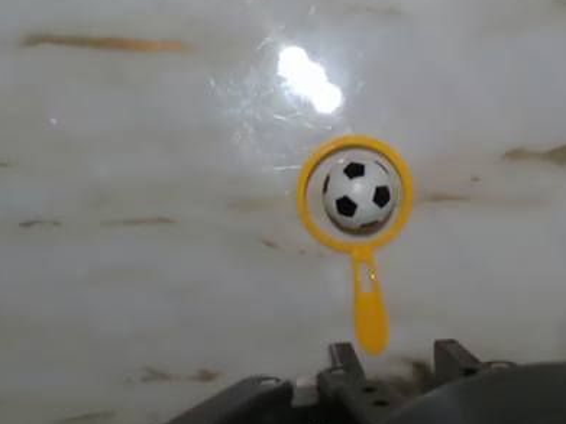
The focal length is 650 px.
Q1. camera to point column 159, row 188 distance pls
A1. roughly 0.347 m

Q2. Can you tell how far point column 287, row 201 is from the camera?
A2. roughly 0.342 m

Q3. Along the viewing direction, how far away is point column 138, row 391?
A3. roughly 0.346 m

Q4. Find the depth of point column 167, row 403.
A4. roughly 0.344 m

Q5. How far is point column 120, row 119 away from point column 138, row 391?
A5. roughly 0.144 m

Q6. Find the distance between point column 120, row 119 and the camera.
A6. roughly 0.349 m

Q7. Tell me the distance from the camera to point column 437, row 135.
A7. roughly 0.338 m

